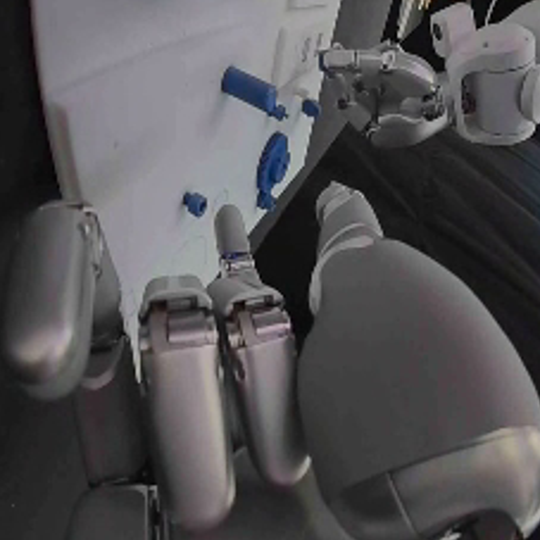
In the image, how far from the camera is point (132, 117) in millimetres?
144

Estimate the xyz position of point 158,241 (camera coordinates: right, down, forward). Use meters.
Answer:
(-0.072, -0.014, 0.203)

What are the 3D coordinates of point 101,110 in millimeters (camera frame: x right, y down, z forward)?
(-76, -54, 126)

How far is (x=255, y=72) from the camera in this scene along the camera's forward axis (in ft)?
0.81

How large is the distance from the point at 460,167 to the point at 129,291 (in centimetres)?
172.4

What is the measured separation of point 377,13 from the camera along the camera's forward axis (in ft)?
1.77

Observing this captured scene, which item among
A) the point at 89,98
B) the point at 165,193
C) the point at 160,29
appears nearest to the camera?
the point at 89,98

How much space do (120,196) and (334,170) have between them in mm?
1040

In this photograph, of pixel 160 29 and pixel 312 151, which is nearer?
pixel 160 29

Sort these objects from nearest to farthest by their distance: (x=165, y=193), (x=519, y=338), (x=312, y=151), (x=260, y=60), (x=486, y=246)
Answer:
1. (x=165, y=193)
2. (x=260, y=60)
3. (x=312, y=151)
4. (x=519, y=338)
5. (x=486, y=246)

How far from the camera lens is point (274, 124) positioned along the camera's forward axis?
329mm

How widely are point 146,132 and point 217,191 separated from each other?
104 mm

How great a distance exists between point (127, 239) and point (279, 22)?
7.53 inches

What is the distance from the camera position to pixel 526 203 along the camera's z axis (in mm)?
1505

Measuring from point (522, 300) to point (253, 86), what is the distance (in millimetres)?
1313

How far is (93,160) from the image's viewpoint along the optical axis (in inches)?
5.19

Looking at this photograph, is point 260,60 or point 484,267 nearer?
point 260,60

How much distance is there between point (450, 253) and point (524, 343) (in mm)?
389

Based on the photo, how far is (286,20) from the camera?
0.25 metres

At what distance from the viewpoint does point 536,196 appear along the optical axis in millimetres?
1620

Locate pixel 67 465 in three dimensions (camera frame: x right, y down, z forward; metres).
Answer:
(-0.159, 0.120, 0.210)

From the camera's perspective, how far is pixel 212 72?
0.18 metres

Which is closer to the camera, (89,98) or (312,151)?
(89,98)
